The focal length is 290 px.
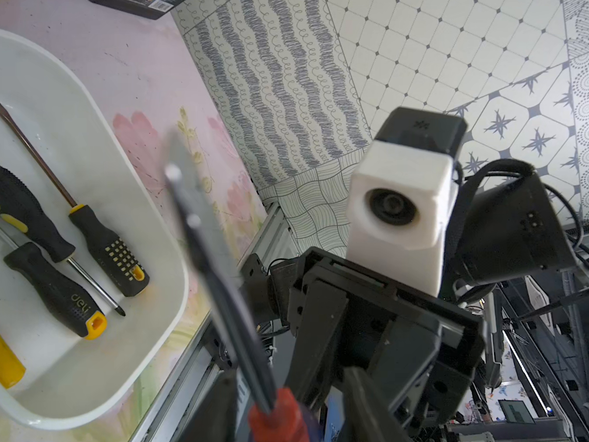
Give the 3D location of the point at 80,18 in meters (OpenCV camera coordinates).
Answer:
(-0.259, -0.229, 0.352)

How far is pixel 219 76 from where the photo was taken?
65.4 cm

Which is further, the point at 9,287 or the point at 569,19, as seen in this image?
the point at 569,19

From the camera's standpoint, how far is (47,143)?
0.270 m

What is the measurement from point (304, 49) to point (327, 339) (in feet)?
1.945

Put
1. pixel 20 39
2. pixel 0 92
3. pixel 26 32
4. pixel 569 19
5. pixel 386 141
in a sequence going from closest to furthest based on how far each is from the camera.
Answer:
pixel 386 141 → pixel 20 39 → pixel 0 92 → pixel 26 32 → pixel 569 19

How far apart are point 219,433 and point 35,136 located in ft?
1.040

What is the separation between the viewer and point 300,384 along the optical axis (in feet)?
0.407

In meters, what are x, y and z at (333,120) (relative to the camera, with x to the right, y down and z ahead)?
(0.085, -0.204, 0.640)

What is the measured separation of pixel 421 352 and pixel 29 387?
0.270 metres

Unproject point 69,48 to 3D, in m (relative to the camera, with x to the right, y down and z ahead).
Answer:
(-0.254, -0.182, 0.328)

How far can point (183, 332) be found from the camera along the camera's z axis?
1.172ft

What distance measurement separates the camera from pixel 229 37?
2.025 ft

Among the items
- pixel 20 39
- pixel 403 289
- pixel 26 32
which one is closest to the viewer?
pixel 403 289

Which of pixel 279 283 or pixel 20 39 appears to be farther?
pixel 279 283

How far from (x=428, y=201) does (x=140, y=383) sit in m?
0.315

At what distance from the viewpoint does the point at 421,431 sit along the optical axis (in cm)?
6.9

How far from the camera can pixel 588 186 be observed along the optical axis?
23.27 inches

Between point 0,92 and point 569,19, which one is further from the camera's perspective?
point 569,19

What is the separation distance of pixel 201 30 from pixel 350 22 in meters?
0.313

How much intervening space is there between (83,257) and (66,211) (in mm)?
43

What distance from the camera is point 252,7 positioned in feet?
1.917

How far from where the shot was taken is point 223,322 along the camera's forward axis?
0.212 ft
